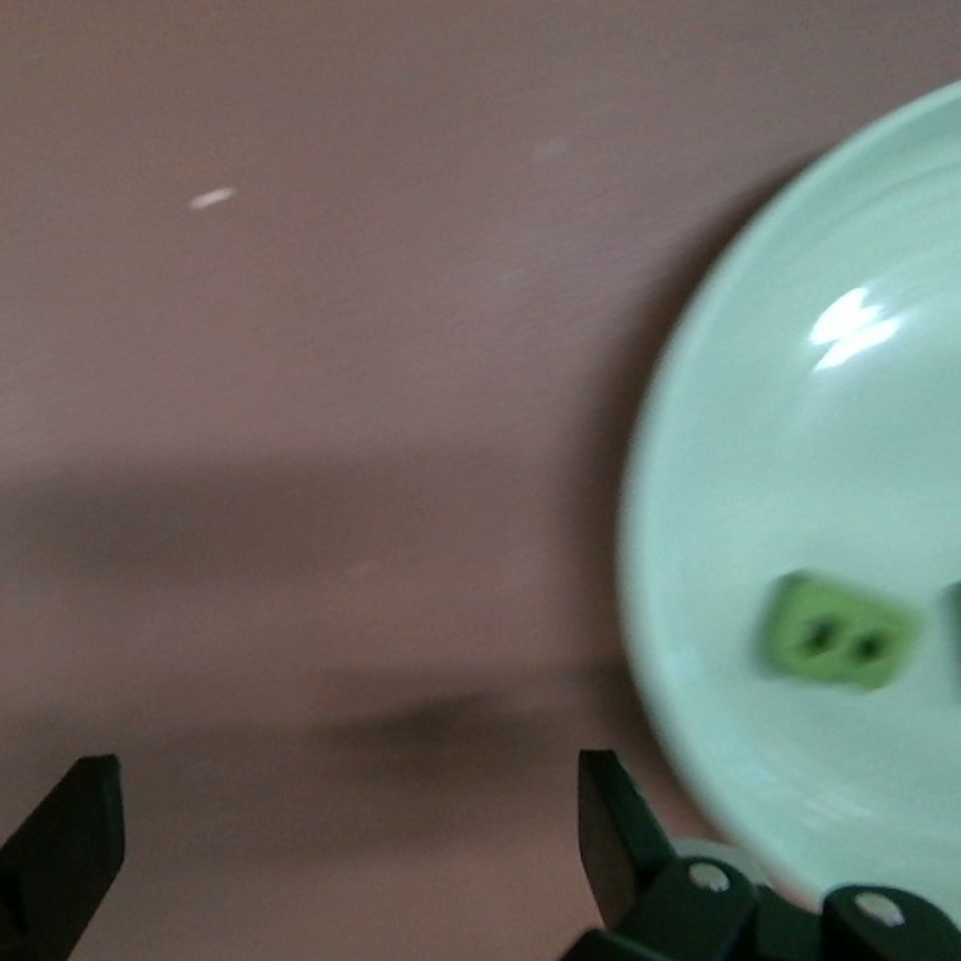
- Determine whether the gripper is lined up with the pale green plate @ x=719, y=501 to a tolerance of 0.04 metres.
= nope
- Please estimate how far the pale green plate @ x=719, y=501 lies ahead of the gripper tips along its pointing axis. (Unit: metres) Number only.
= 0.025
